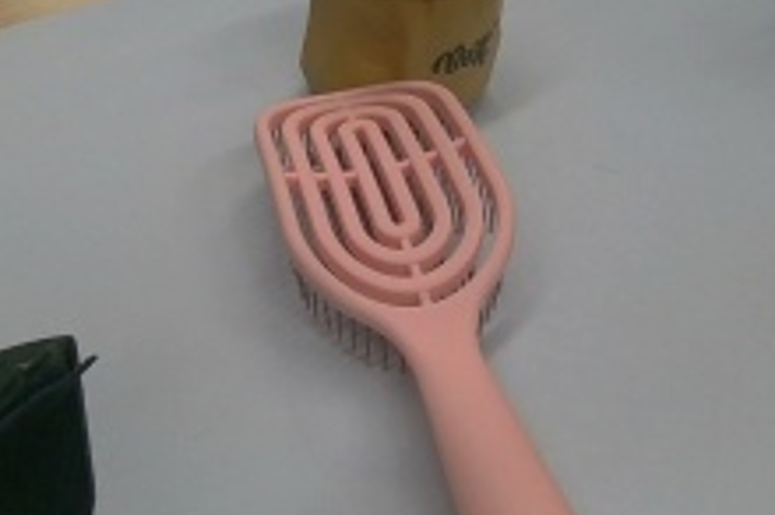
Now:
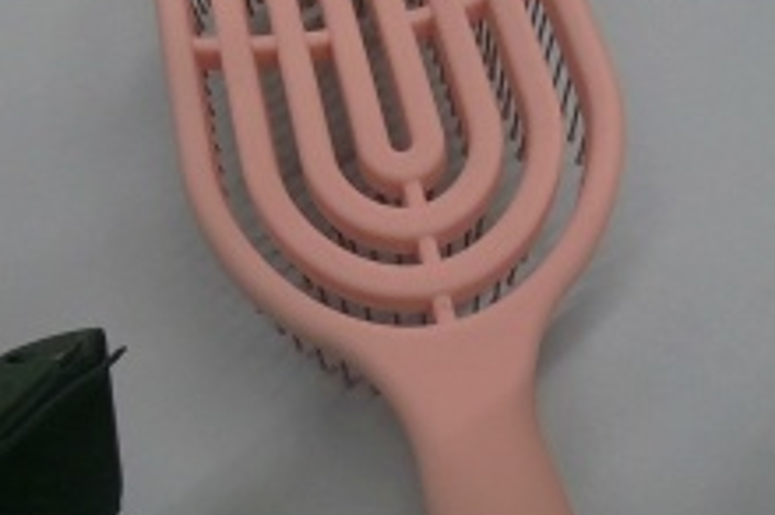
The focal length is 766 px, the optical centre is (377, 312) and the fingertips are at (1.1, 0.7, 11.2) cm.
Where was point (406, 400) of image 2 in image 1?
[408, 344]
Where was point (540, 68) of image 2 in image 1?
[470, 188]
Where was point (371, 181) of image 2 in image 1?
[382, 239]
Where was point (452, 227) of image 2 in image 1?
[427, 259]
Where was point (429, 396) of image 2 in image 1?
[422, 340]
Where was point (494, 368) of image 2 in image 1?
[458, 327]
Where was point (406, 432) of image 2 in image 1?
[409, 366]
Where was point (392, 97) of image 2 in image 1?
[392, 201]
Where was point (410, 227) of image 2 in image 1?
[404, 259]
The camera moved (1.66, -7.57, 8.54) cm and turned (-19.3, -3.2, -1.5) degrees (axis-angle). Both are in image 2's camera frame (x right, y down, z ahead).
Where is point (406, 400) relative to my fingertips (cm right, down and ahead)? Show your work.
Same point in image 1: (408, 344)
Lens distortion: small
Without the rotation = (408, 344) rotated by (19.3, 3.2, 1.5) degrees = (456, 80)
Parallax in y = 80 - 400 = -320 px
Pixels from centre = 80 - 312 = -232 px
Depth = (focal length * move down - pixels from centre * move ahead) / parallax = (766 * (-7.57) - (-232) * 8.54) / (-320) = (-5798.62 - (-1981.28)) / (-320) = -3817.34 / (-320) = 11.9 cm
Right of the camera = (x - centre x) * depth / focal length = (406 - 377) * 11.9 / 766 = 0.5 cm
Down from the camera = (y - centre y) * depth / focal length = (400 - 312) * 11.9 / 766 = 1.4 cm
Offset = (right, down, depth) - fingertips = (0.5, 1.4, 11.9) - (1.1, 0.7, 11.2) = (-0.6, 0.7, 0.7) cm
Between the fingers? yes
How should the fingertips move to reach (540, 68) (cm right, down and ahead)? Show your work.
Same point in image 1: (470, 188)
Lens distortion: small
Without the rotation = (470, 188) rotated by (19.3, 3.2, 1.5) degrees = (536, -103)
Parallax in y = -103 - 68 = -171 px
Pixels from centre = -103 - 312 = -415 px
Depth = (focal length * move down - pixels from centre * move ahead) / parallax = (766 * (-7.57) - (-415) * 8.54) / (-171) = (-5798.62 - (-3544.1)) / (-171) = -2254.52 / (-171) = 13.2 cm
Right of the camera = (x - centre x) * depth / focal length = (540 - 377) * 13.2 / 766 = 2.8 cm
Down from the camera = (y - centre y) * depth / focal length = (68 - 312) * 13.2 / 766 = -4.2 cm
Offset = (right, down, depth) - fingertips = (2.8, -4.2, 13.2) - (1.1, 0.7, 11.2) = (1.7, -4.9, 2.0) cm
Between the fingers? no
